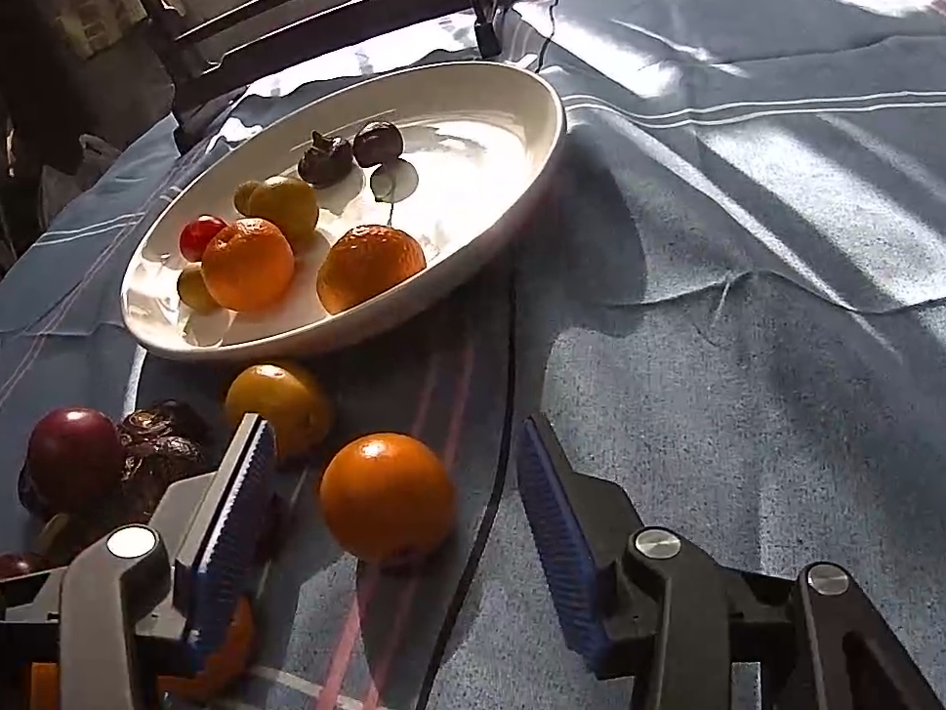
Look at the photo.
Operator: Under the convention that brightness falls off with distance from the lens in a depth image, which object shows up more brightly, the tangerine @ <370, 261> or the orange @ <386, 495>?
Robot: The orange
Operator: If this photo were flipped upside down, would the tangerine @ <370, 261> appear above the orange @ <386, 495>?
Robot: No
